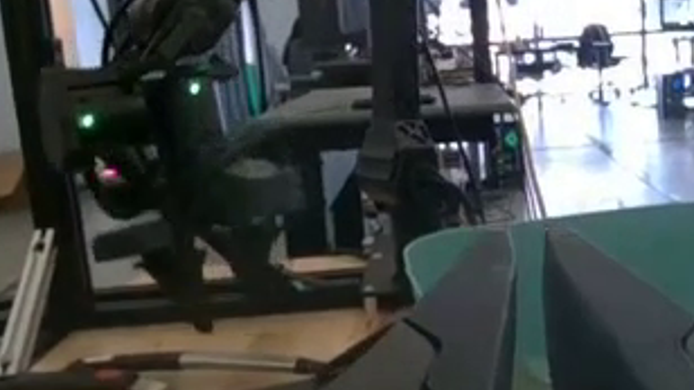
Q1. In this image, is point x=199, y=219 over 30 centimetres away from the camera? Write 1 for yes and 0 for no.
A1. 1

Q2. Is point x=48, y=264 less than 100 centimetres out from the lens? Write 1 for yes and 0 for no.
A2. 1

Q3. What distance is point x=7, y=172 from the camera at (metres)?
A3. 5.136 metres

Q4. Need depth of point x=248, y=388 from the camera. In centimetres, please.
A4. 61.8 centimetres

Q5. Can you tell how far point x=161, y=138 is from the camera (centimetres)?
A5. 58.7 centimetres

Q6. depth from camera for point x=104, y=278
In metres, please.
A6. 0.888 metres

